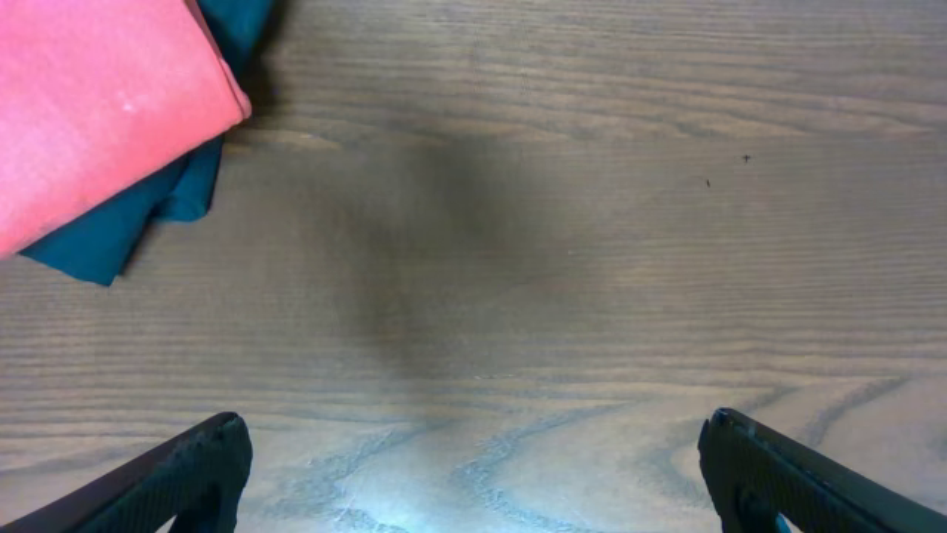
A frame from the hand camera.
side shift to align with the navy cloth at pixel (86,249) ... left by 20.8 cm
forward reach from the gripper tips to the navy cloth ... 16.2 cm
